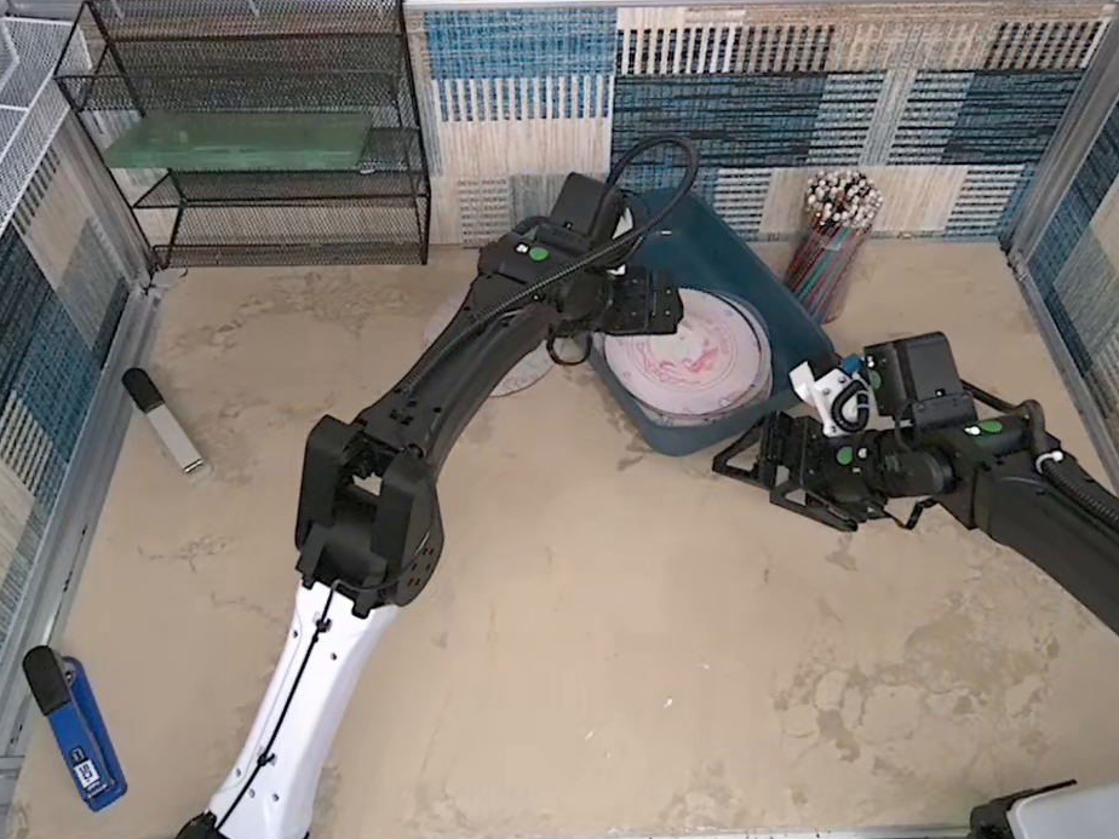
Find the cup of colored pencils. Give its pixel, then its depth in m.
(842, 203), 1.024 m
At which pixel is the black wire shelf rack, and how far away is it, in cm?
(216, 116), 110.2 cm
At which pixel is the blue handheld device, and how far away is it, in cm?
(59, 682), 83.7 cm
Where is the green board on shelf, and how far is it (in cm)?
(165, 142), 99.7 cm
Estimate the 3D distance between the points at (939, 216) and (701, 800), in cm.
82.4
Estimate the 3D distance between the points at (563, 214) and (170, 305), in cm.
65.5
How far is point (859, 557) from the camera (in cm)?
95.7
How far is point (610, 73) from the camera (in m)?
1.072
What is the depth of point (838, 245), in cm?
104.9
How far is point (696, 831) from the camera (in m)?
0.797
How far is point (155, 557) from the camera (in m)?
0.961
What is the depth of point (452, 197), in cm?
120.6
